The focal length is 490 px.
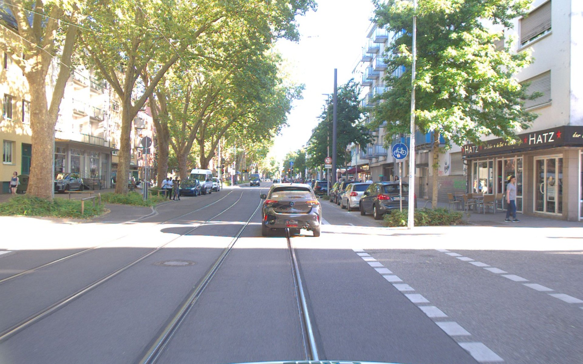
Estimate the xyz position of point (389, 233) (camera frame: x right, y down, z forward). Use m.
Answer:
(2.90, 1.61, 15.20)

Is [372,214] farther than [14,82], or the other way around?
[14,82]

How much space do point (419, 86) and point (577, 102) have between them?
6.42 metres

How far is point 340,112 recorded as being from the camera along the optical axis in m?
42.3

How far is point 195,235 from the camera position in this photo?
550 inches

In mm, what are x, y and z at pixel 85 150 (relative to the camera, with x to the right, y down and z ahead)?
(-22791, -2954, 53118)

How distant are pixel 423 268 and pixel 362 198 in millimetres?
15145

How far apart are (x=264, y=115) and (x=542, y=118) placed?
154 feet

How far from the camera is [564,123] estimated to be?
61.7 feet

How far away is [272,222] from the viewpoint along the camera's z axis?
42.7 ft

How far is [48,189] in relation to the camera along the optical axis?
21.8 m

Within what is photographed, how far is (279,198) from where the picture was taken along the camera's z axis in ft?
43.3

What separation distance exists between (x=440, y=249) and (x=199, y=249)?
549 centimetres

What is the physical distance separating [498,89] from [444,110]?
279cm

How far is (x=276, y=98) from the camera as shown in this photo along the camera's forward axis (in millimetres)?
65467

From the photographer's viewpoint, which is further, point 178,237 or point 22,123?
point 22,123

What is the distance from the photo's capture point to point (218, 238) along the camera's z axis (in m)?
13.1

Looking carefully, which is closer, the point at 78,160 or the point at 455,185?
the point at 455,185

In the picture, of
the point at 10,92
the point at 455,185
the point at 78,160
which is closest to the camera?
the point at 455,185

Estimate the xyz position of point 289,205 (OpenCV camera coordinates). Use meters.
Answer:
(-0.18, 0.67, 13.17)

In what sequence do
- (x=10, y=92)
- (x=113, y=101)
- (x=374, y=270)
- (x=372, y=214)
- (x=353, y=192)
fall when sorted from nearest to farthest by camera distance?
(x=374, y=270) → (x=372, y=214) → (x=353, y=192) → (x=10, y=92) → (x=113, y=101)

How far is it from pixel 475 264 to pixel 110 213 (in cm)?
1854

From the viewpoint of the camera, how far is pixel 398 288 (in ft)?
23.2
